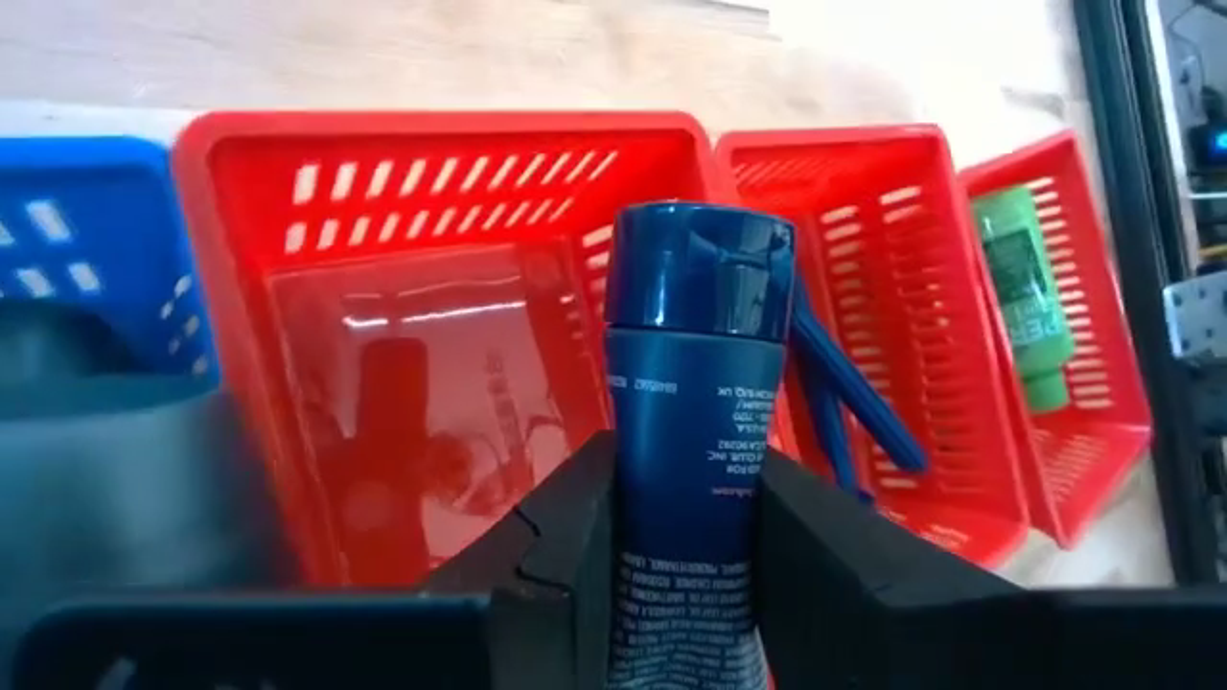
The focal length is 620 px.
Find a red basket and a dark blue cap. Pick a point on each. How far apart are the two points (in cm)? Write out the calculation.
Red basket: at (443, 309), depth ≈ 18.9 cm
Dark blue cap: at (694, 278), depth ≈ 8.2 cm
Difference in the image plane ≈ 6.3 cm
Depth difference = 18.9 − 8.2 = 10.7 cm
Distance = √(difference in the image plane² + depth difference²) = √(6.3² + 10.7²) = 12.4 cm
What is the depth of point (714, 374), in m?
0.083
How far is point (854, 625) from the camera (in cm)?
6.2
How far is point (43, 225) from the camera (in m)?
0.102
